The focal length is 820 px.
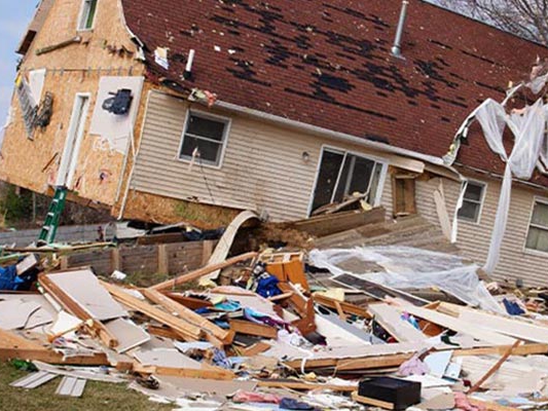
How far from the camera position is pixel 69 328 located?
30.4 ft

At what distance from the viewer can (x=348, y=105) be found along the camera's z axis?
17846mm

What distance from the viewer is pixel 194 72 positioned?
1610 cm

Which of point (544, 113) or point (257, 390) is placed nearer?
point (257, 390)

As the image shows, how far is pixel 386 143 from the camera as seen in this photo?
17.7m

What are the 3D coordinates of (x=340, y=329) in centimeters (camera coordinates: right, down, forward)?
(89, 166, 1098)

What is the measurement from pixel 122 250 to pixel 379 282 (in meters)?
4.36

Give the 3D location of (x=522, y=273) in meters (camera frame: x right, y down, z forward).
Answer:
(6.05, 1.66, 19.88)

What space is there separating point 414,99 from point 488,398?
11.7 m

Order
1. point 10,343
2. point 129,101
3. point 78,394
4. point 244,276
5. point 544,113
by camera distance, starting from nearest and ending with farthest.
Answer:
point 78,394 → point 10,343 → point 244,276 → point 129,101 → point 544,113

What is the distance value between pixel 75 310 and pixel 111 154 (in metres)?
7.25

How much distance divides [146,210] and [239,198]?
6.40ft

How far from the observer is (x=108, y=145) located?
1665cm

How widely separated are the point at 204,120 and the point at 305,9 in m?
4.90

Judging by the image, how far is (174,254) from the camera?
46.8ft

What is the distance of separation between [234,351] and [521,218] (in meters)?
11.8

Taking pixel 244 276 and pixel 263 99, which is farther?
pixel 263 99

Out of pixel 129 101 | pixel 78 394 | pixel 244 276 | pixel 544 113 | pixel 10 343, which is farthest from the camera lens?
pixel 544 113

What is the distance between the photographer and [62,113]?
740 inches

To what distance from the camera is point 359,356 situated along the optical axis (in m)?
9.47

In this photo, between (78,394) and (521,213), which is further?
(521,213)

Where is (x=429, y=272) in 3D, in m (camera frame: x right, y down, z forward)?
(2.83, 1.23, 14.92)

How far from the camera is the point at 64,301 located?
32.7 feet
